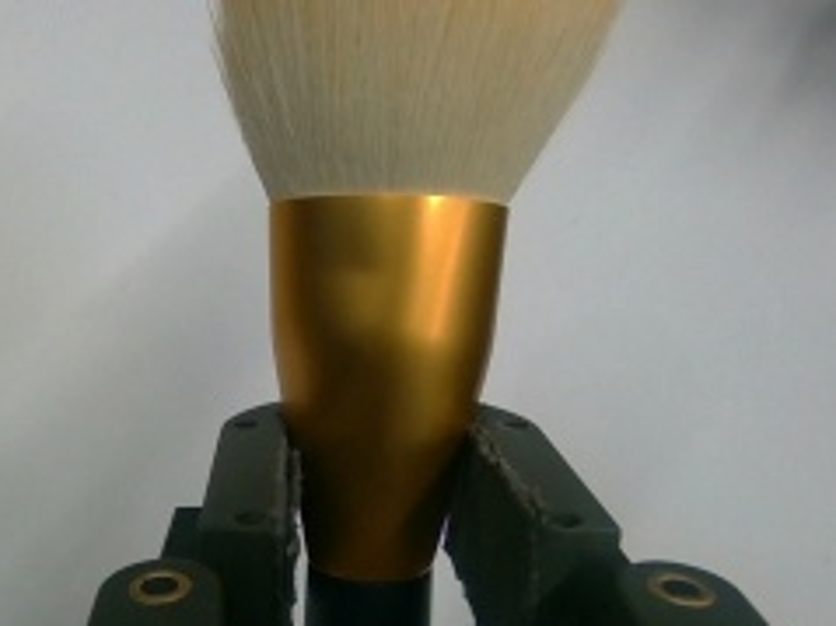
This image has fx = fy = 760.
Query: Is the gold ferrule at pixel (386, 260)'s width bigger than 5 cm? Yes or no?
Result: no
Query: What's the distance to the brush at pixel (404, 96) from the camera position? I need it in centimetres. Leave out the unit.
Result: 7.9
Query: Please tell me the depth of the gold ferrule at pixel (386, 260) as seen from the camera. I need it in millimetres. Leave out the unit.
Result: 85
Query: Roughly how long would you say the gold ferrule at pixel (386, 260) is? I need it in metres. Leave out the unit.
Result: 0.045
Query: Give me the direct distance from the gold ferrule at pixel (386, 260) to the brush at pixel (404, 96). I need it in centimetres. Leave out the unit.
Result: 1.7
